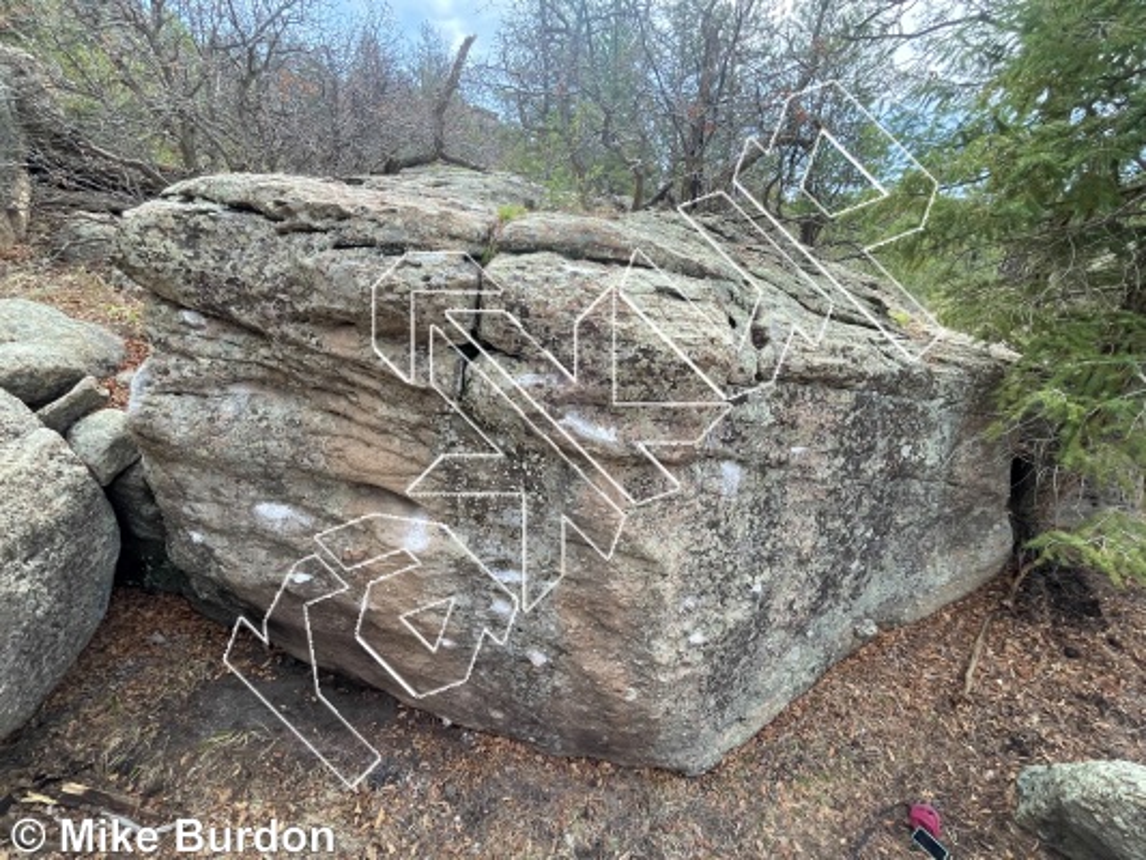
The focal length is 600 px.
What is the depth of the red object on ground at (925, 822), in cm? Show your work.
Edges: (910, 804), (938, 837)
True span ≈ 22.8 cm
Span in pixels = √((938 - 910)² + (837 - 804)²) = 43 px
Depth = focal length · true span / span in pixels = 600 · 22.8 / 43 = 318.1 cm
